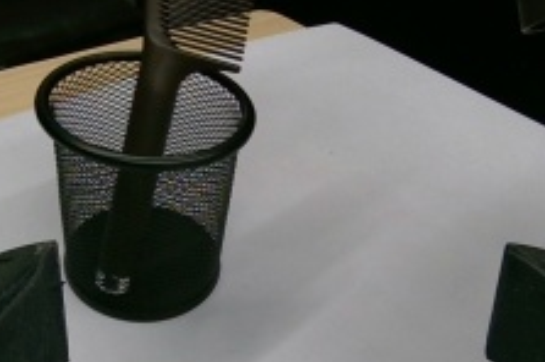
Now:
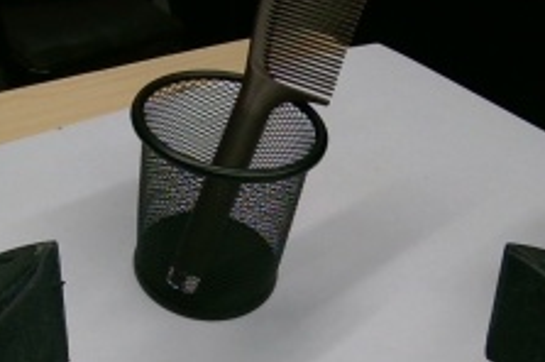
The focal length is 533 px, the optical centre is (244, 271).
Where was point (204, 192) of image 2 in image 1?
[118, 185]
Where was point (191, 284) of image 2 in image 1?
[122, 285]
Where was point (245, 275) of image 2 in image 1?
[182, 272]
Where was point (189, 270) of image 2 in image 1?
[117, 270]
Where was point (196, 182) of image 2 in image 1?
[113, 174]
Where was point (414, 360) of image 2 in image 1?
[370, 355]
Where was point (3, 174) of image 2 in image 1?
out of view
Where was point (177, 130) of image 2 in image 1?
[103, 118]
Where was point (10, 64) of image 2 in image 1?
out of view
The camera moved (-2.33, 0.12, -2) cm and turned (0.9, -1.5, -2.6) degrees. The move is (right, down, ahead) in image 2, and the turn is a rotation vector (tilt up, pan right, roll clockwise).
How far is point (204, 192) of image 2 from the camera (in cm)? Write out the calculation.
In image 1: (118, 185)
Lens distortion: small
Corrected for the turn = (118, 185) rotated by (-0.9, 1.5, 2.6) degrees = (137, 189)
Shift in x = 137 - 204 = -67 px
Pixels from centre = 137 - 244 = -107 px
Depth = (focal length × move right - pixels from centre × move ahead) / shift = (533 × (-2.33) - (-107) × (-2)) / (-67) = (-1241.89 - 214) / (-67) = -1455.89 / (-67) = 21.7 cm
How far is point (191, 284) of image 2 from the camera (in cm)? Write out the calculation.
In image 1: (122, 285)
Lens distortion: small
Corrected for the turn = (122, 285) rotated by (-0.9, 1.5, 2.6) degrees = (136, 288)
Shift in x = 136 - 191 = -55 px
Pixels from centre = 136 - 244 = -108 px
Depth = (focal length × move right - pixels from centre × move ahead) / shift = (533 × (-2.33) - (-108) × (-2)) / (-55) = (-1241.89 - 216) / (-55) = -1457.89 / (-55) = 26.5 cm
